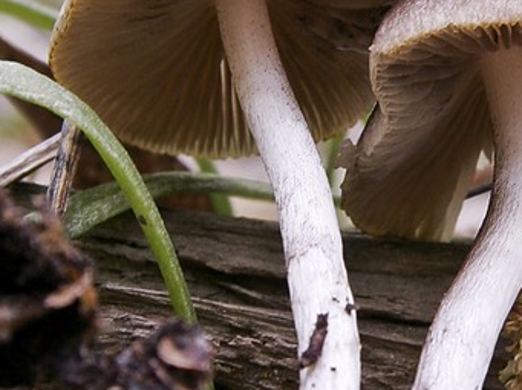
Prompt: Let me know the depth of the mushroom at <248, 84>.
Response: 172mm

Prompt: The white mushroom stem at <303, 257> and the green grass blade at <156, 185>: which one is nearer to the camera?
Response: the white mushroom stem

Prompt: Does the point at <83, 230> lie farther from the camera than the point at <69, 320>?
Response: yes

Prompt: The green grass blade at <156, 185> and the mushroom at <248, 84>: distance?
Response: 21mm

Prompt: What distance is the point at <470, 373> from the camera at?
Response: 155mm

Prompt: How far is the point at <311, 11> from me, looking through this camera?
Response: 185mm

